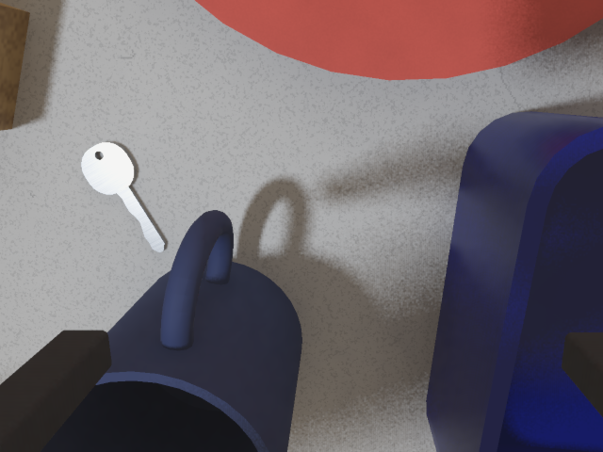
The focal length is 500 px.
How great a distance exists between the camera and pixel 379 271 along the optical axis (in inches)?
9.16

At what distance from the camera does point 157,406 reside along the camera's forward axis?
0.242 meters

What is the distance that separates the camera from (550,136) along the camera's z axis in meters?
0.150

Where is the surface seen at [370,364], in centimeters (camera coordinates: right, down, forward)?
(3.5, 6.9, 24.6)

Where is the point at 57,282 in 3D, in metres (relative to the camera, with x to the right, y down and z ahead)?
(-0.117, 0.027, 0.246)

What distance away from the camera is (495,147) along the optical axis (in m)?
0.184

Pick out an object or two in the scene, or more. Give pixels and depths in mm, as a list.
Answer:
- mug [209, 364]: 155 mm
- key [119, 182]: 227 mm
- bin [591, 275]: 222 mm

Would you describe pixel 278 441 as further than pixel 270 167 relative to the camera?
No

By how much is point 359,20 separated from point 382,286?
0.388 ft

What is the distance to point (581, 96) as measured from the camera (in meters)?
0.205

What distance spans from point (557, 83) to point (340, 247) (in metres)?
0.117

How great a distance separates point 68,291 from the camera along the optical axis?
0.810ft

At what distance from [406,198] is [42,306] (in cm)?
18.4

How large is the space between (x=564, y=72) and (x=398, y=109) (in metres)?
0.071

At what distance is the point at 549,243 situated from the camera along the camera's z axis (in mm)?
220

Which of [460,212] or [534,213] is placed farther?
[460,212]

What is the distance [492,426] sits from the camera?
16.2cm
